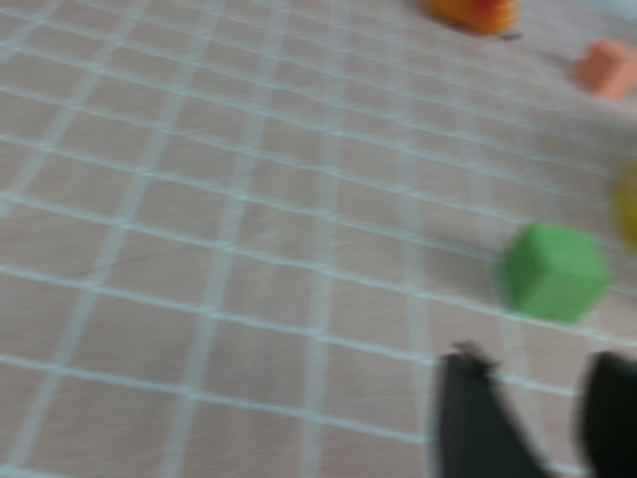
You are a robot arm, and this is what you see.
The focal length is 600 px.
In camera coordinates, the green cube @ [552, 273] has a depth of 26.9 cm.
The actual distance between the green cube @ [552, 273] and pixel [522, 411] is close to 6.3 cm.
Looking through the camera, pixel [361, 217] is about 31.2 cm away.
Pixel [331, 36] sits 46.3 cm from the camera.
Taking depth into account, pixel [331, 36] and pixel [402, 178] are 17.0 cm apart.
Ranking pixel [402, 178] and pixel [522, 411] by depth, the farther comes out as pixel [402, 178].
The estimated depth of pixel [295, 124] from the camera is 35.9 cm.
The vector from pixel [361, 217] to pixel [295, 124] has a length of 8.3 cm.
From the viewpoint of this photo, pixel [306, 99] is 38.5 cm away.
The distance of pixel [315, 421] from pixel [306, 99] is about 23.0 cm.
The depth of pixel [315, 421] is 21.5 cm.
